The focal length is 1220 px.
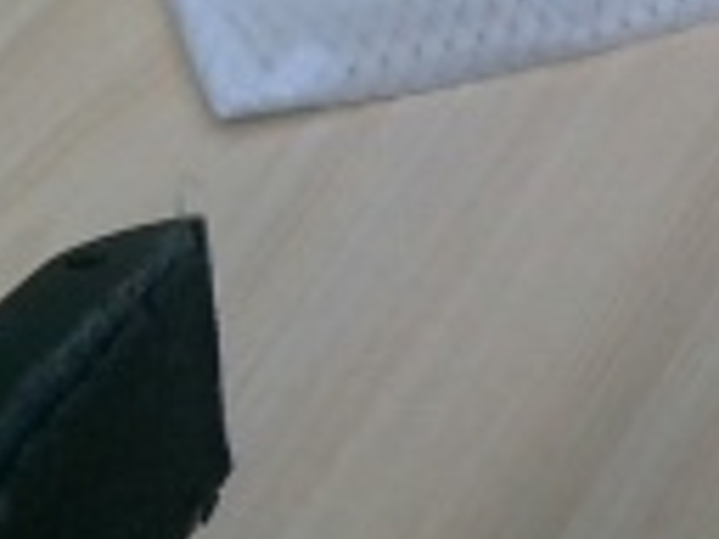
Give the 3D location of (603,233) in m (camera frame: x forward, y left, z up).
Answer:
(0.225, -0.046, 0.007)

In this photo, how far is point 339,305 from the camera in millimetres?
226

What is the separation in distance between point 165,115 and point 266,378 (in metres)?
0.058

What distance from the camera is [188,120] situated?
0.802ft

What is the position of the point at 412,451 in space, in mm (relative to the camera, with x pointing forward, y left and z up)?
(214, -10, -31)

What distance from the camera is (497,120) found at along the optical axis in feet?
0.777

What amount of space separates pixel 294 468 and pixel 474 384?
0.034 meters

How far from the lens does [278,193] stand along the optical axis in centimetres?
23.6

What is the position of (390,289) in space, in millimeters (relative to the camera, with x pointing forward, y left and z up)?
(226, -6, -3)

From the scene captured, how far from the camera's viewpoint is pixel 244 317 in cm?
22.7

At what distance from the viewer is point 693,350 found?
0.214 m

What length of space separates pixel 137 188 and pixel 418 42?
60mm

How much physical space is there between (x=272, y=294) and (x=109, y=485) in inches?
5.88

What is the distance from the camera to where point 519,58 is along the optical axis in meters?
0.239

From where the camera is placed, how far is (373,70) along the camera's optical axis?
24.0 centimetres

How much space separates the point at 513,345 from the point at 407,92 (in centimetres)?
5.6

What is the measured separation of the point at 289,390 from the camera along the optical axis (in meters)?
0.221

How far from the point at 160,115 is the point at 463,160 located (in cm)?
5.9
